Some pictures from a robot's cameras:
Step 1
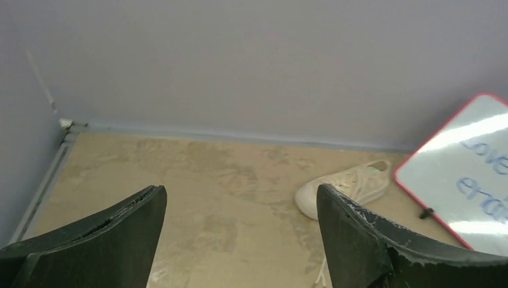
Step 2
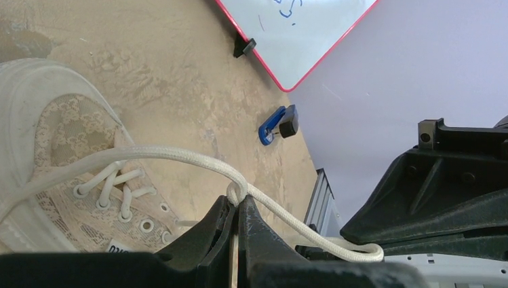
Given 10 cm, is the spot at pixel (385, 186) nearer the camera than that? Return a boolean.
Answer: false
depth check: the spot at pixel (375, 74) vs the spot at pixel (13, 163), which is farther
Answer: the spot at pixel (375, 74)
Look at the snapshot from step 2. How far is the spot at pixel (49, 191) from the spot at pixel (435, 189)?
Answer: 22.3 cm
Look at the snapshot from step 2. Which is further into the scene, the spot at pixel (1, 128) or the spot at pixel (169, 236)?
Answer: the spot at pixel (169, 236)
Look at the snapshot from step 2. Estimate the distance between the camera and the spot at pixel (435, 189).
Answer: 16.5 cm
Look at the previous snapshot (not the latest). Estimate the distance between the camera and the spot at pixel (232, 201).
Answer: 66.0 cm
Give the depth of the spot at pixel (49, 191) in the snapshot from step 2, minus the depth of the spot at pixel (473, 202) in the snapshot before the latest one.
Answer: -48.6 cm
